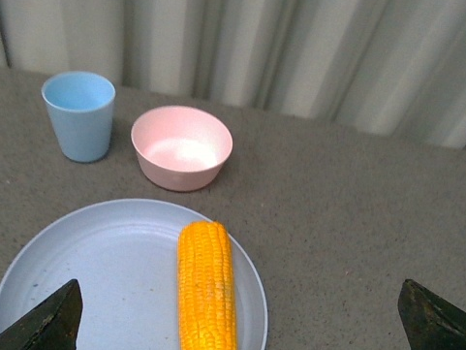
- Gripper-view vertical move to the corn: down
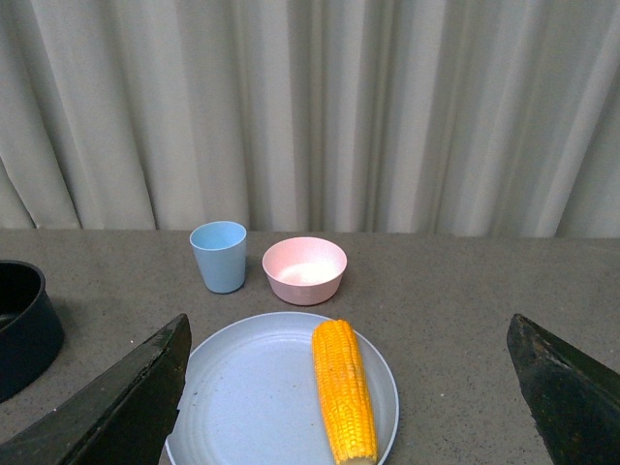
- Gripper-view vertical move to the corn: down
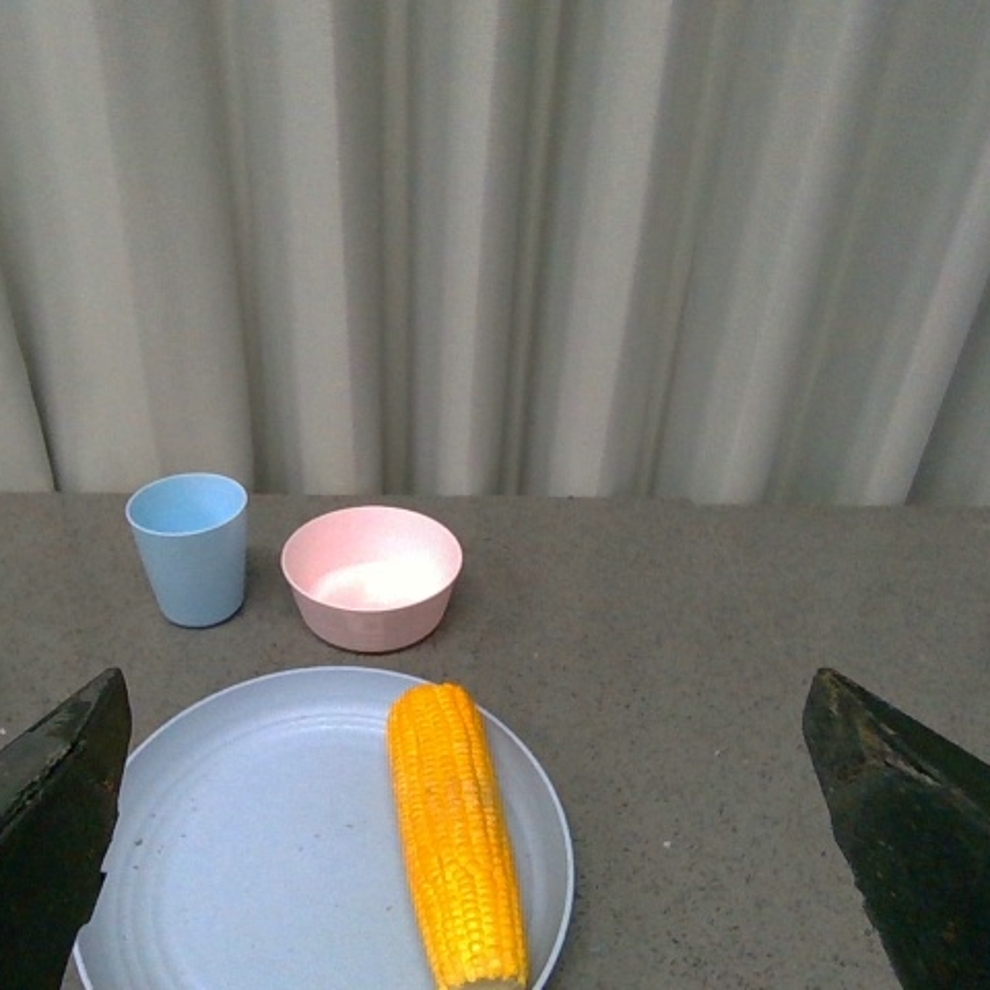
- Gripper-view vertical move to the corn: down
